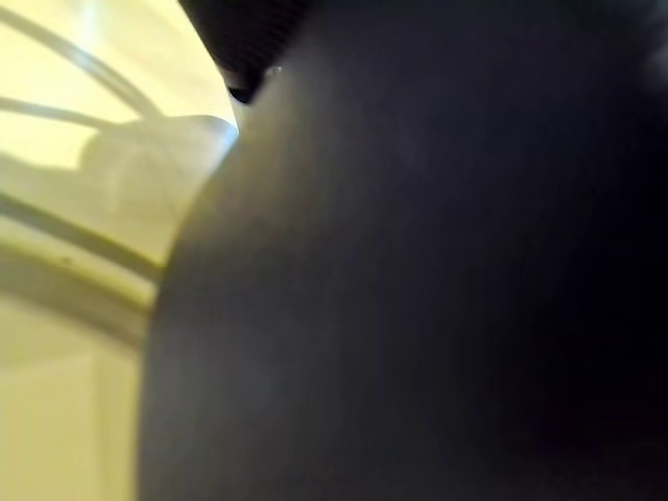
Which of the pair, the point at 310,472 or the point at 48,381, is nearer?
the point at 310,472

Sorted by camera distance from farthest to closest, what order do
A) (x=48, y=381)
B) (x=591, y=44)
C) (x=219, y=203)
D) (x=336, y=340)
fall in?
(x=48, y=381) → (x=219, y=203) → (x=336, y=340) → (x=591, y=44)

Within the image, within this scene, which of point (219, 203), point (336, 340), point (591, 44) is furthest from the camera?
point (219, 203)

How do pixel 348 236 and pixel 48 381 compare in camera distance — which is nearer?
pixel 348 236

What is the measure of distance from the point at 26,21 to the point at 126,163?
10.6cm

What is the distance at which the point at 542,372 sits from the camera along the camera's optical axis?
0.138 ft

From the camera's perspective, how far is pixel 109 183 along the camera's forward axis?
7.75 inches

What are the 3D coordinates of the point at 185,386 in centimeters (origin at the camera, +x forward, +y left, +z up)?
(8.2, 3.9, -2.9)

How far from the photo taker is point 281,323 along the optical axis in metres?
0.070

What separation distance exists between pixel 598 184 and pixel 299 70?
0.221 feet

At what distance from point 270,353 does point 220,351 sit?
17mm

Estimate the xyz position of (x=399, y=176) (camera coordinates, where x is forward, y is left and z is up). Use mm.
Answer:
(62, -11, 18)

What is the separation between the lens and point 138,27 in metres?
0.153

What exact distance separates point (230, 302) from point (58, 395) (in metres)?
0.138

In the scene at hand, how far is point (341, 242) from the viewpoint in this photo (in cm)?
6.6

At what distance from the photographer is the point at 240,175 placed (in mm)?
87

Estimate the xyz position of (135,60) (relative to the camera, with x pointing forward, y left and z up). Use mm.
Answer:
(205, 130, 134)

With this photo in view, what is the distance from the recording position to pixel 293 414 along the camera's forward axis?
6.2 centimetres

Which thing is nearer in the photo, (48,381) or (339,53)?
(339,53)

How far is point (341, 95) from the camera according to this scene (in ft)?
0.236

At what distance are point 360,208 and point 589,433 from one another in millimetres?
71

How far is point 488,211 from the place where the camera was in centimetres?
5.1

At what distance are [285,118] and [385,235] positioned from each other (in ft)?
0.141
